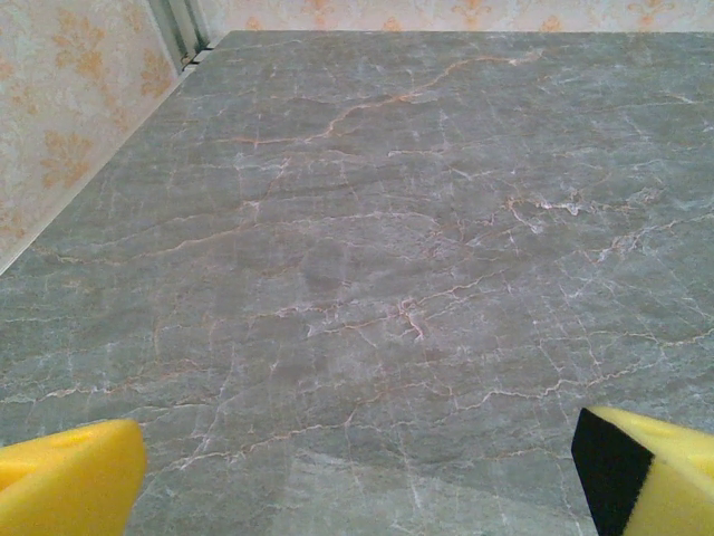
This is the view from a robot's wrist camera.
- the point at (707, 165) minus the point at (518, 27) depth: -137 millimetres.
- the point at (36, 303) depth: 225 millimetres.
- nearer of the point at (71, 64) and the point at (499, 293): The point at (499, 293).
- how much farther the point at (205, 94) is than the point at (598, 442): 267 millimetres.
